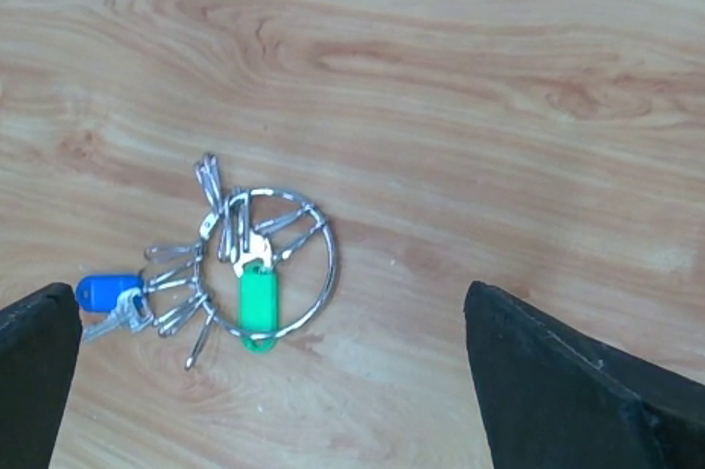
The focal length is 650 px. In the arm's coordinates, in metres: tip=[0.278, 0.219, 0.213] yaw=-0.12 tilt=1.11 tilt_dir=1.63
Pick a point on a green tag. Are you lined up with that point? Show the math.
Green tag: at (257, 283)
Spot straight below the gripper: (400, 331)
Gap right in the picture ≈ -0.076 m
Gap up in the picture ≈ 0.028 m
Picture right, in the arm's axes = (cos(yaw), sin(yaw)) = (cos(-0.12), sin(-0.12)) = (0.993, -0.120)
Picture up, in the arm's axes = (-sin(yaw), cos(yaw)) = (0.120, 0.993)
Move = gap right × picture right + gap up × picture up = -0.076 × (0.993, -0.120) + 0.028 × (0.120, 0.993) = (-0.072, 0.037) m
New position = tip + move = (0.278, 0.219) + (-0.072, 0.037) = (0.206, 0.256) m
Distance to move = √((-0.072)² + 0.037²) = 0.081 m
Lined up (within 0.02 m)? 0.081 ≥ 0.02, so no
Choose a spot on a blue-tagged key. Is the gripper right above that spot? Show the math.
Blue-tagged key: at (101, 287)
Spot straight below the gripper: (400, 331)
Gap right in the picture ≈ -0.178 m
Gap up in the picture ≈ 0.030 m
Picture right, in the arm's axes = (cos(yaw), sin(yaw)) = (cos(-0.12), sin(-0.12)) = (0.993, -0.120)
Picture up, in the arm's axes = (-sin(yaw), cos(yaw)) = (0.120, 0.993)
Move = gap right × picture right + gap up × picture up = -0.178 × (0.993, -0.120) + 0.030 × (0.120, 0.993) = (-0.173, 0.051) m
New position = tip + move = (0.278, 0.219) + (-0.173, 0.051) = (0.105, 0.270) m
Distance to move = √((-0.173)² + 0.051²) = 0.180 m
Lined up (within 0.02 m)? 0.180 ≥ 0.02, so no
